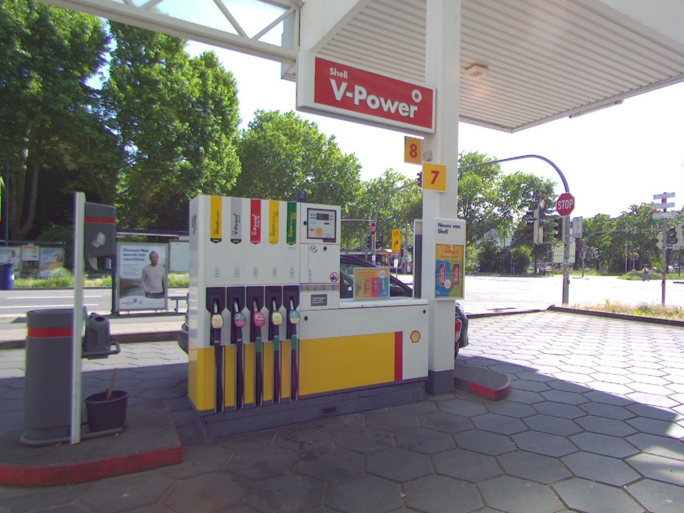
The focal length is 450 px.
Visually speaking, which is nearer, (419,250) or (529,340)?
(419,250)

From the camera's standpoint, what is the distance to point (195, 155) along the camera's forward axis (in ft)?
125

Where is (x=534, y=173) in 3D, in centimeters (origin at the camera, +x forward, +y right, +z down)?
(6562, 2885, -1189)

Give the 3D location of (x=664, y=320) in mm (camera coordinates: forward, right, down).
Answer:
(10725, 8078, 1547)

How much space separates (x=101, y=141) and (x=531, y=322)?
3323 cm

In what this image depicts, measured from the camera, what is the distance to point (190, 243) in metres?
3.62

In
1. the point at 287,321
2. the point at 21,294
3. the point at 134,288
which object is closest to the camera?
the point at 287,321

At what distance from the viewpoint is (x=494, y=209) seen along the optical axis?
69.7 m

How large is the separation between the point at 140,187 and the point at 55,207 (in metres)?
8.03

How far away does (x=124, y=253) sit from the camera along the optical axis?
12960 millimetres

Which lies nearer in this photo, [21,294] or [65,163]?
[21,294]

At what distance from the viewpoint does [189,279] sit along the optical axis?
12.0 feet

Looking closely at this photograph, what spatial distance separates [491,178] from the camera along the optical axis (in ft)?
245

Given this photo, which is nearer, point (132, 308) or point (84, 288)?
point (132, 308)

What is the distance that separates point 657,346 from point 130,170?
41203 millimetres

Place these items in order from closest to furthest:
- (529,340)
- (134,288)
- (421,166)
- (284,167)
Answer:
(421,166), (529,340), (134,288), (284,167)

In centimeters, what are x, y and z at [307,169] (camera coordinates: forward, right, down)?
(5647, -420, -1039)

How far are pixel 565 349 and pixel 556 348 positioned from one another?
0.16m

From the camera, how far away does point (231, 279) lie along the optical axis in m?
3.79

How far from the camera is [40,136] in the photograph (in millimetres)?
35673

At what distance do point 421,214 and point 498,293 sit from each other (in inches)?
775

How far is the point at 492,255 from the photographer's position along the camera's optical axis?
238 feet

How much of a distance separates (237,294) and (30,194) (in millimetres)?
40786
